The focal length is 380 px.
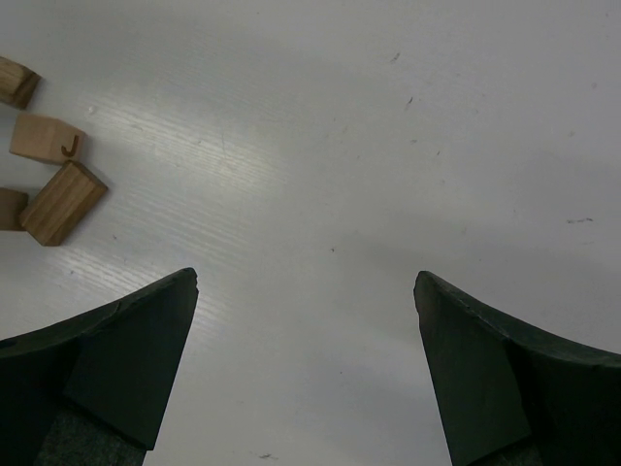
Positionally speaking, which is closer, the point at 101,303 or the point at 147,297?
the point at 147,297

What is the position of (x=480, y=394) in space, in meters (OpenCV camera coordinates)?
(0.038, 0.038, 0.089)

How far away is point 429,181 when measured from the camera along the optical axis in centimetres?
27.9

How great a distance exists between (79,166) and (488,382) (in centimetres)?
30.0

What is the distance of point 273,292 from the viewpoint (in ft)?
0.913

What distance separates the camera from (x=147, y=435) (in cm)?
10.9

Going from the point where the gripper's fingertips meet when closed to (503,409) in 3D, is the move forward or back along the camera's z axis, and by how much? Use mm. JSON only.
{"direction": "back", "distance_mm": 72}

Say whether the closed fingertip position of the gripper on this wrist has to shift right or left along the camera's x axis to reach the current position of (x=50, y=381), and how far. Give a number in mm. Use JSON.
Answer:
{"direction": "left", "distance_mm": 44}

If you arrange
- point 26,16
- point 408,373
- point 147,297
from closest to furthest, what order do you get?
point 147,297
point 408,373
point 26,16

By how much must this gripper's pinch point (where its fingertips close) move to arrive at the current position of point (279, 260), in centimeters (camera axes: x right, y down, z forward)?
(-2.3, 0.3, 13.0)

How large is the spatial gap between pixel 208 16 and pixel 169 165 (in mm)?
119

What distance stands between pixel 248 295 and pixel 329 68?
179 millimetres

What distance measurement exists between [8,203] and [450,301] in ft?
1.009

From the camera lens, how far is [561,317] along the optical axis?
27.0cm

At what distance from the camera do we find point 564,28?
281mm

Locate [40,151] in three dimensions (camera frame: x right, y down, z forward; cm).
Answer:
(-19.2, -5.4, 26.0)

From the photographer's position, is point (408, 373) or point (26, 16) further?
point (26, 16)

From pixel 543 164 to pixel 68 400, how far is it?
12.01 inches

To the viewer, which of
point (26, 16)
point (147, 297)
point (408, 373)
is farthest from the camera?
point (26, 16)

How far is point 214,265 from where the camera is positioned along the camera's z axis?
11.06 inches

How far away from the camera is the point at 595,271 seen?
0.271 metres

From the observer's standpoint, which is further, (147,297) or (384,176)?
(384,176)

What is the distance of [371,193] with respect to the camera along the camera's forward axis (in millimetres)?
280

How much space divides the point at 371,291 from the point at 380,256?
0.086ft

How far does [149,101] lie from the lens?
28.9 centimetres

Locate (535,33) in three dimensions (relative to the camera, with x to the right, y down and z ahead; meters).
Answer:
(0.161, -0.147, 0.281)

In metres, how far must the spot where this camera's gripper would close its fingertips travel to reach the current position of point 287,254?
0.131
